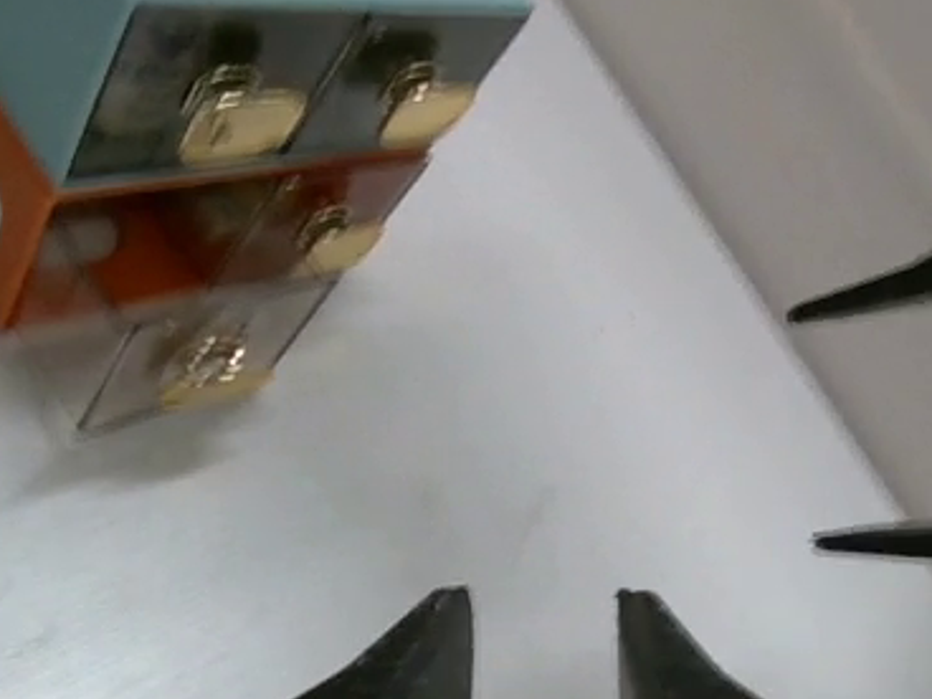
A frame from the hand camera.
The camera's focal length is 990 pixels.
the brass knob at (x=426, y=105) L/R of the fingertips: left
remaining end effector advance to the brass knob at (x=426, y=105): 9 inches
